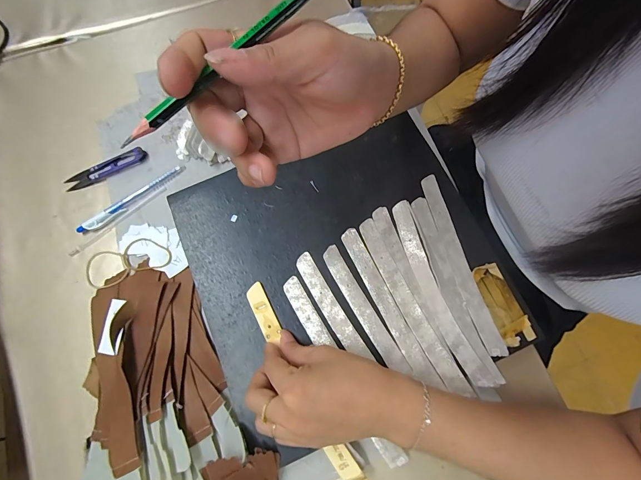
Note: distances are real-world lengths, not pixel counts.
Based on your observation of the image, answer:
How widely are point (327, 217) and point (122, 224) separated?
0.789 feet

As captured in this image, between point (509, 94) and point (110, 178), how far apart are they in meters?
0.42

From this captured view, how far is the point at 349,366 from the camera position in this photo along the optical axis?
24.2cm

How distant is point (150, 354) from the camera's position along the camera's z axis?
0.30 m

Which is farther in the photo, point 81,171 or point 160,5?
point 160,5

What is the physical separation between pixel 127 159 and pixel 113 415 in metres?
0.28

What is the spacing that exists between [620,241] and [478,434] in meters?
0.16

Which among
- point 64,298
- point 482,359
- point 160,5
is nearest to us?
point 482,359

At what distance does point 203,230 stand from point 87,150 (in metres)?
0.20

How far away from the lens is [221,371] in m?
0.31

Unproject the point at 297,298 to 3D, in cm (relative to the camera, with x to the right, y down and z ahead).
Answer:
(-2.4, 6.0, 31.9)

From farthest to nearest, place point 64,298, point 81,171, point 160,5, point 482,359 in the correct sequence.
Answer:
point 160,5
point 81,171
point 64,298
point 482,359

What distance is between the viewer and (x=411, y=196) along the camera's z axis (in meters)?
0.35

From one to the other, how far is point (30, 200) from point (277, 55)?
398 mm

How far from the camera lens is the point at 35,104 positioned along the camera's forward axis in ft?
1.34

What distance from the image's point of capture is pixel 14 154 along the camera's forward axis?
15.36 inches

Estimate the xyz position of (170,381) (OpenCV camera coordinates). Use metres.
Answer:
(-0.139, 0.132, 0.291)

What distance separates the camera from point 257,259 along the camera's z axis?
0.33 meters

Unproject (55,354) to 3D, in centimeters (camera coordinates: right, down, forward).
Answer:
(-28.1, 12.2, 33.2)

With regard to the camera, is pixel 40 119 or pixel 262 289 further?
pixel 40 119

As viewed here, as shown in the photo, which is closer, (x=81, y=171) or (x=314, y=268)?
(x=314, y=268)

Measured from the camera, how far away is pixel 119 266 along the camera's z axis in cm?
35.2

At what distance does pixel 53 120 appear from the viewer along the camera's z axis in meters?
0.41
